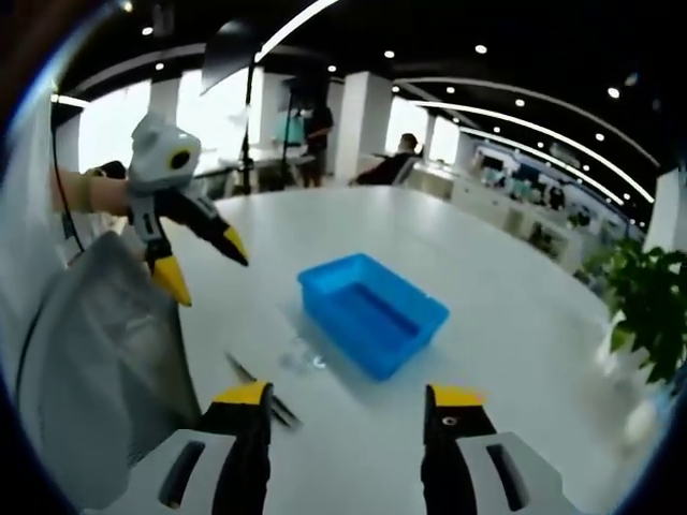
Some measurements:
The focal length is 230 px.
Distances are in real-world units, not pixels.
**How far would I have to move to get from point x=330, y=344 to point x=230, y=406 in a straight line?**
Approximately 201 mm

**If I'm looking through this camera, how far away is point x=439, y=116?**
Approximately 4267 mm

**What is the distance between point x=439, y=116 and point x=202, y=174, measured point to point?**
Approximately 5819 mm

**Estimate the camera's range to point x=487, y=221.**
Approximately 2131 mm

**Estimate how far point x=487, y=221 lies from point x=301, y=382 in the physical scene.**
Approximately 2607 mm

**Tell me: point x=301, y=382 or point x=230, y=406, which is nearer the camera?**
Point x=230, y=406

**Which is nearest the camera out of point x=330, y=344 and point x=174, y=135?**
Point x=174, y=135

